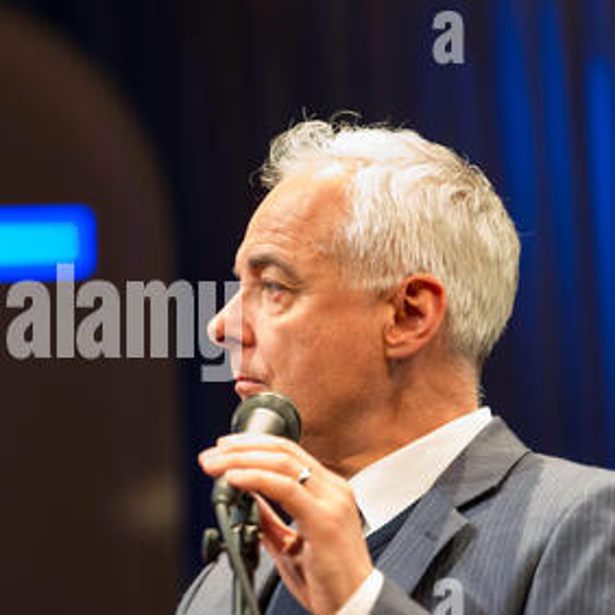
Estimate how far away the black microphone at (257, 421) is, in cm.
347.5
